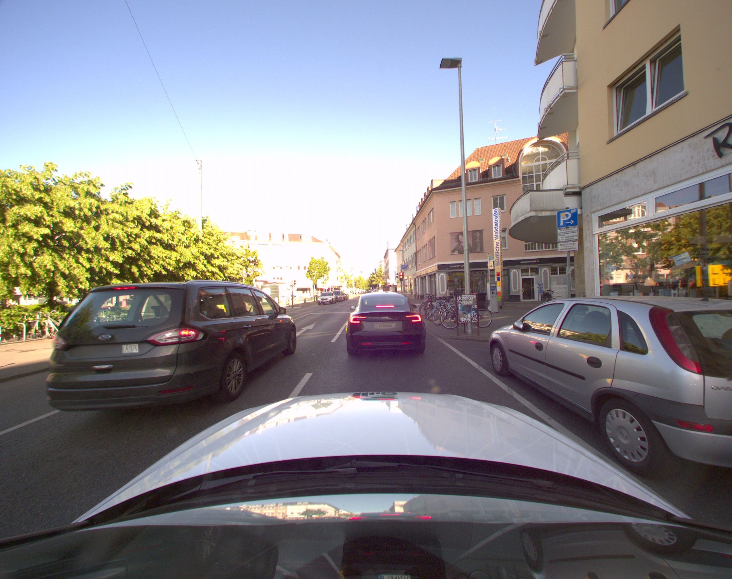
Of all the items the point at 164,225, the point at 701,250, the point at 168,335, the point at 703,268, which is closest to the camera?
the point at 168,335

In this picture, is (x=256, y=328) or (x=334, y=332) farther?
(x=334, y=332)

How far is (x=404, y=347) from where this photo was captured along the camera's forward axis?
5.79 m

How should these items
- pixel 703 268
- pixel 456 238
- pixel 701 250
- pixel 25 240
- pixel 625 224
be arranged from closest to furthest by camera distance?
pixel 703 268 → pixel 625 224 → pixel 701 250 → pixel 25 240 → pixel 456 238

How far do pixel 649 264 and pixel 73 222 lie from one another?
21.0m

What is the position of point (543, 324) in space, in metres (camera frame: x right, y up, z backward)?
(2.30, -0.48, -3.65)

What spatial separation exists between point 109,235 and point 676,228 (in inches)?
959

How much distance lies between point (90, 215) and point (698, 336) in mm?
17821

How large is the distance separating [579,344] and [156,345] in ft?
14.8

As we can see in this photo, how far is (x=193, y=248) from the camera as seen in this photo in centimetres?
1679

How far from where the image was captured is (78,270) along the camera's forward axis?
11018 mm

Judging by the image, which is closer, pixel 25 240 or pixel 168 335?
pixel 168 335

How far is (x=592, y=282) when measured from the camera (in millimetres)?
8261

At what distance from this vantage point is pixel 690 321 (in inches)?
85.5

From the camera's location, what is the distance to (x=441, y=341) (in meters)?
7.68

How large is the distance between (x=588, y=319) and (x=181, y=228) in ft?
64.1

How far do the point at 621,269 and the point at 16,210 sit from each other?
20171 mm

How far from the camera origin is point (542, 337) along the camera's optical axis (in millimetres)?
3452

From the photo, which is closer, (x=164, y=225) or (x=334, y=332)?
(x=334, y=332)

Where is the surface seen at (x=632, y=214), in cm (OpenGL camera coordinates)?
(785, 218, -822)

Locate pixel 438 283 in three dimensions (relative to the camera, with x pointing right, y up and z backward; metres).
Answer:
(6.70, 0.44, -27.37)

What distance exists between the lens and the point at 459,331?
29.5 feet

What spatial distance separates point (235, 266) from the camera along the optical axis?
21832 millimetres
